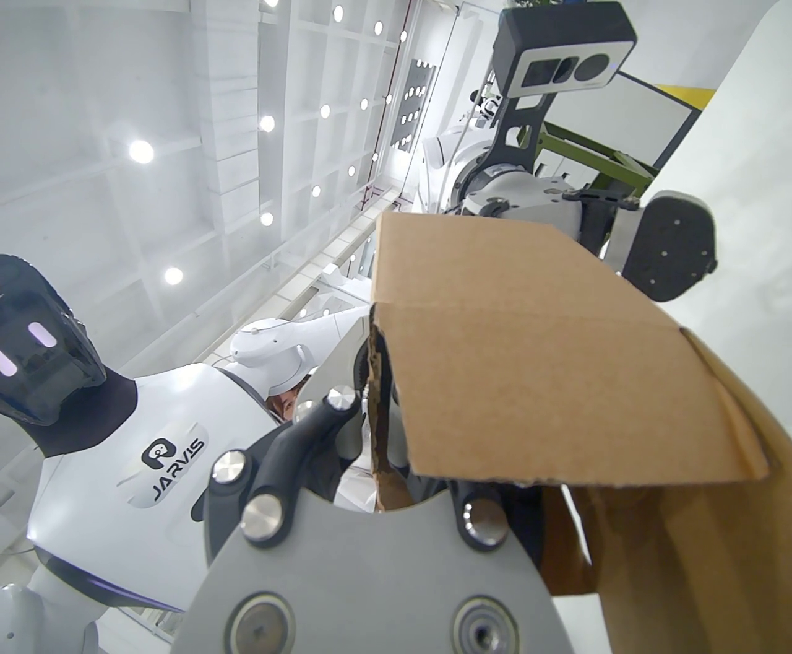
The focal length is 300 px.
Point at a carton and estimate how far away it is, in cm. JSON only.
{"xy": [529, 364], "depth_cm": 6.6}
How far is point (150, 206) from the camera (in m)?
3.65
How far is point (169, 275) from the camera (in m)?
4.14
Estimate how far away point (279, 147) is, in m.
4.62
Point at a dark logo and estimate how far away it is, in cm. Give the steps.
Pixel: (161, 448)
Edge pixels: (148, 465), (169, 441)
Apparent size = √((169 - 148)² + (465 - 441)²) = 32 px
Actual size ≈ 3.2 cm
Distance from the camera = focal length × actual size / apparent size = 300 × 3.2 / 32 = 30.0 cm
